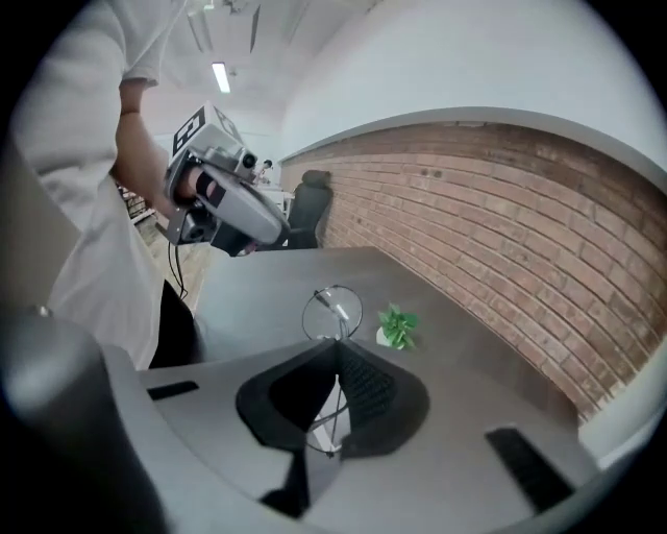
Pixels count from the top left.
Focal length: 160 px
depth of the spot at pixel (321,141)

~125.9 centimetres

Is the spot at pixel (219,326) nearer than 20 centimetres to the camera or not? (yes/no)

No

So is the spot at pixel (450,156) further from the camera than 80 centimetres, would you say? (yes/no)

No

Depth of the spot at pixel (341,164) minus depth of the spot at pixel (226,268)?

~71.9 centimetres

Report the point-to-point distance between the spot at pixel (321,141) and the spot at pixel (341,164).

~36.9 centimetres

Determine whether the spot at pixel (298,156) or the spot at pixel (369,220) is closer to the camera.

The spot at pixel (369,220)

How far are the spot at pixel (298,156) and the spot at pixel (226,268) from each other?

~259.6 centimetres

